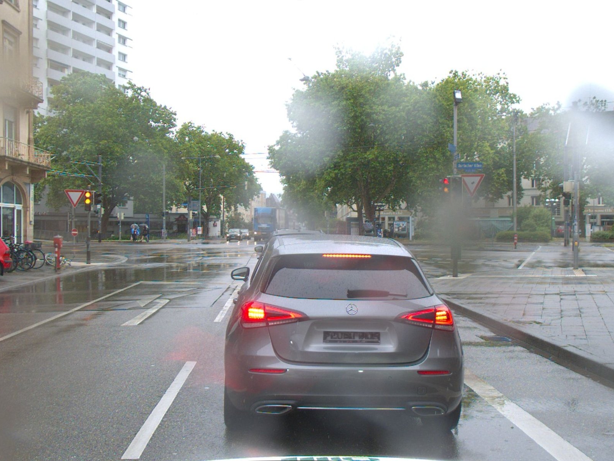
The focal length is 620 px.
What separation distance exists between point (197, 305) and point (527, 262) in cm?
1865

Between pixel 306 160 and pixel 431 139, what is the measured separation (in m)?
13.0

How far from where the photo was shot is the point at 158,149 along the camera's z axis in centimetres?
7922

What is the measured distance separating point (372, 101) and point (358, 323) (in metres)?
58.8

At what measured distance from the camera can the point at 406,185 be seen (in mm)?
73595

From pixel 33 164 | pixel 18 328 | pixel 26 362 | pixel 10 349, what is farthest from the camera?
pixel 33 164

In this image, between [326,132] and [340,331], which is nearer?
[340,331]

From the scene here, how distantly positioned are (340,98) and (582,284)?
161 feet

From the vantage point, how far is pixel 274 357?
13.6ft

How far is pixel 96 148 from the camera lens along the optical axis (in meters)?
76.0

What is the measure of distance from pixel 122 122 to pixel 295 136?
78.5 ft

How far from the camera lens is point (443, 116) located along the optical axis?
66.2 m

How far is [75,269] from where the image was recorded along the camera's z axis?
23191 millimetres

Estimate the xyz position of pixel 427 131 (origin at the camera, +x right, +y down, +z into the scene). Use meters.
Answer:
(11.62, -9.13, 59.84)

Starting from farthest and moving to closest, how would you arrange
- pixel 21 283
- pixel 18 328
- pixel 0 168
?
pixel 0 168, pixel 21 283, pixel 18 328

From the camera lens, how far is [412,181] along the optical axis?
7337 cm

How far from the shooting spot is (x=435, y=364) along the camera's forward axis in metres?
4.15

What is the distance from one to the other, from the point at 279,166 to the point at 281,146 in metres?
3.15

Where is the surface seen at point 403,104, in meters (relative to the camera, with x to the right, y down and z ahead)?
(9.18, -11.39, 58.96)

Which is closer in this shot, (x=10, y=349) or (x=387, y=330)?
(x=387, y=330)

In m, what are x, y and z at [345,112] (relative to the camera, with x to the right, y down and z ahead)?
(3.75, -11.00, 60.68)

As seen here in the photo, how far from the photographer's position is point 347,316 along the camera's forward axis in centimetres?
420
